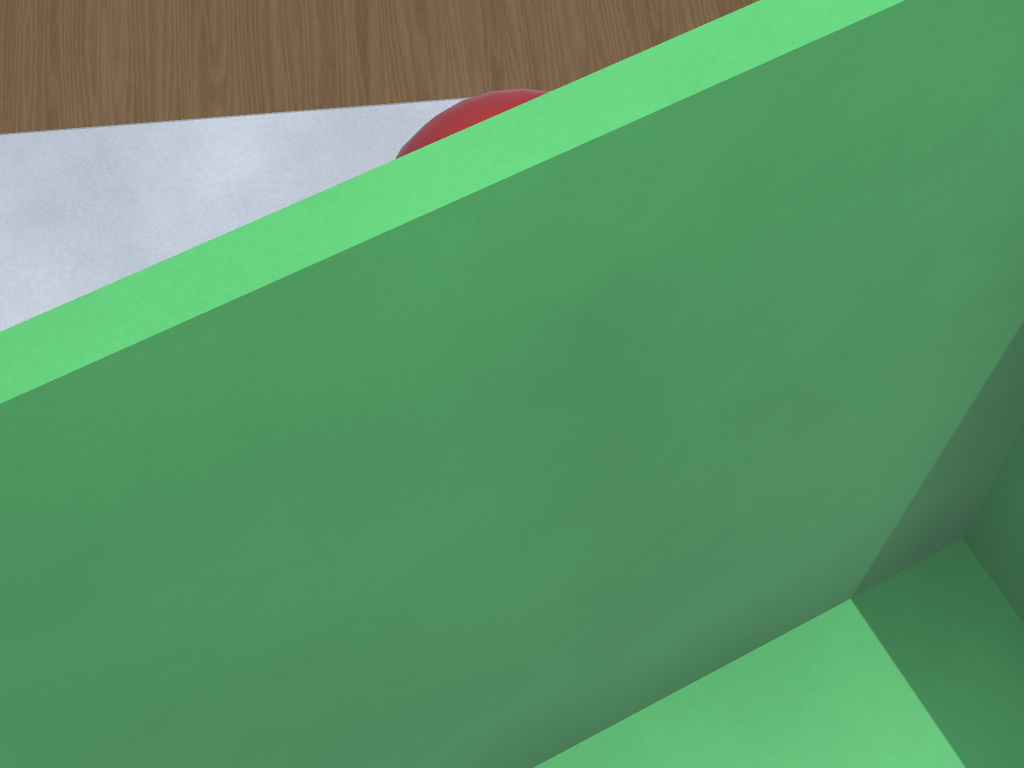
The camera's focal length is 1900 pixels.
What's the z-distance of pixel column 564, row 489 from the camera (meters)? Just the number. 0.283
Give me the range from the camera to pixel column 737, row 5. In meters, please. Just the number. 1.381
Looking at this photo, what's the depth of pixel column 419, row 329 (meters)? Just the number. 0.221
